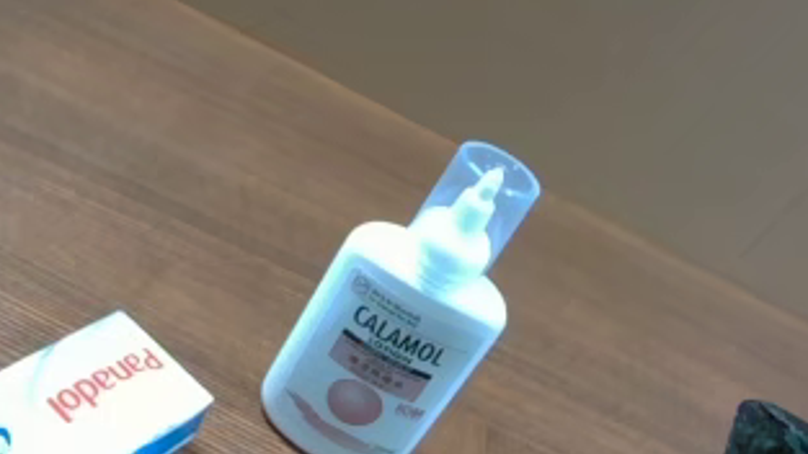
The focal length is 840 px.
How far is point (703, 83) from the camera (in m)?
0.58
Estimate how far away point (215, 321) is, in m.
0.36
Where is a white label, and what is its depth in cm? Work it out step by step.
Position in the image: (388, 354)
Opposite edges: (316, 330), (435, 404)
Apparent size = √((435 - 316)² + (404 - 330)²) = 140 px
Actual size ≈ 5.0 cm
Distance = focal length · actual size / apparent size = 840 · 5.0 / 140 = 30.0 cm
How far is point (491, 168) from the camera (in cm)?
27.4
